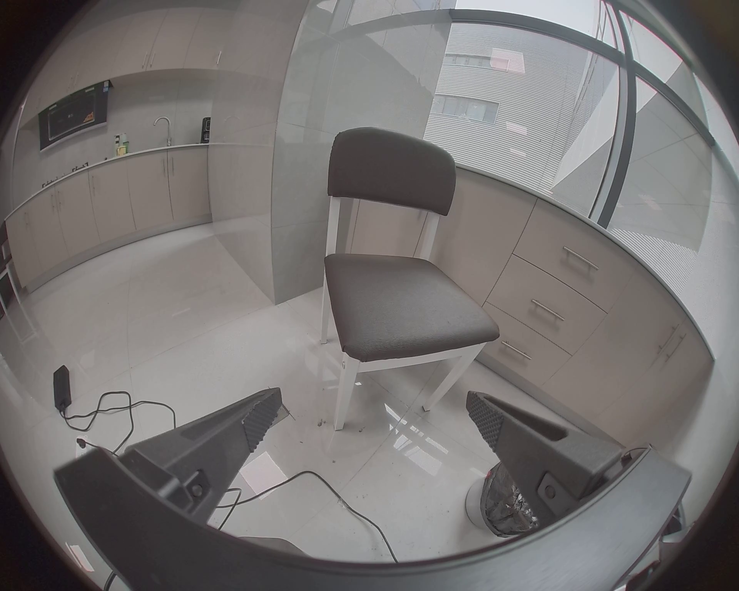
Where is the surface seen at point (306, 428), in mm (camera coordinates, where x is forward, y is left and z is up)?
(541, 201, -420)

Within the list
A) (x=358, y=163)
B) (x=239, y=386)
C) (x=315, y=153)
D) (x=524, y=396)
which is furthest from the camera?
(x=524, y=396)

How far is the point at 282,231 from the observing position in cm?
77.7

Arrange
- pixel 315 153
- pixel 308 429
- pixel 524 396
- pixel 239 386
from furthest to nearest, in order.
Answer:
1. pixel 524 396
2. pixel 315 153
3. pixel 239 386
4. pixel 308 429

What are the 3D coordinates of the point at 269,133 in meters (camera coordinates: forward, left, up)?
(0.545, 0.363, 0.583)

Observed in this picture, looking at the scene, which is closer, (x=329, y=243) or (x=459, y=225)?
(x=329, y=243)

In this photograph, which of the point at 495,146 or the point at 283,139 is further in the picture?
the point at 495,146

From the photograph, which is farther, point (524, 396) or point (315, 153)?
point (524, 396)

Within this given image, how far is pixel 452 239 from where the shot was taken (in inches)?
30.42

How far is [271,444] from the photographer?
1.540 ft

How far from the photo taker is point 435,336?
0.35 meters

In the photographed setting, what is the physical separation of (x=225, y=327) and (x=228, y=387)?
0.31m

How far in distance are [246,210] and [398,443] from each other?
1167 millimetres

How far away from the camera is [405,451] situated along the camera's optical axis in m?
0.54

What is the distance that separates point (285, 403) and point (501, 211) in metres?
1.01

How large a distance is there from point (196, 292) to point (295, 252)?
63.4 centimetres

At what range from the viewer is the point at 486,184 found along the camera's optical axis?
0.61 metres

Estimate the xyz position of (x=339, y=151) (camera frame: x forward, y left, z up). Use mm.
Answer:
(426, 75, 358)

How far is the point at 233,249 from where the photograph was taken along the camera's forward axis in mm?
1145

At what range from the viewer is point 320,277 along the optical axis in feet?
3.71

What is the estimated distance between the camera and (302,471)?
0.43 m

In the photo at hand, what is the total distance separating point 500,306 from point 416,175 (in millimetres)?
602

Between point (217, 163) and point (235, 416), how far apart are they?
1599mm
